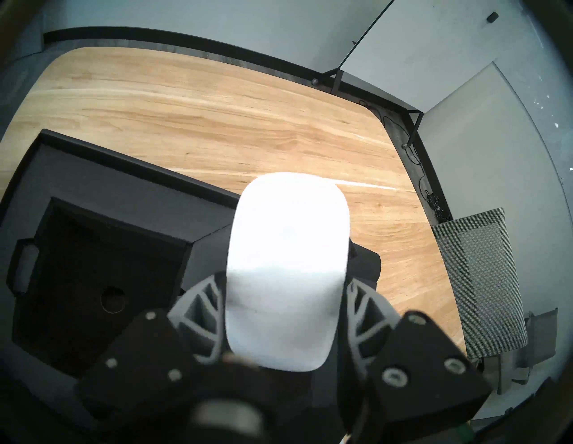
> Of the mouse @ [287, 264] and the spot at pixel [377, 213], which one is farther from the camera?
The spot at pixel [377, 213], it's more distant.
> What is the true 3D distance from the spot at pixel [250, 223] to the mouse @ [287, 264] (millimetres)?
Around 26 millimetres, point to point.
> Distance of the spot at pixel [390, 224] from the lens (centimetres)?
It's 52.7 centimetres away.
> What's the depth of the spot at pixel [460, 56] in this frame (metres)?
Its depth is about 1.406 metres.
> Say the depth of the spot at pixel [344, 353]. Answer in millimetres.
71 millimetres, roughly.
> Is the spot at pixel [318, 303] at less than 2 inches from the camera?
no
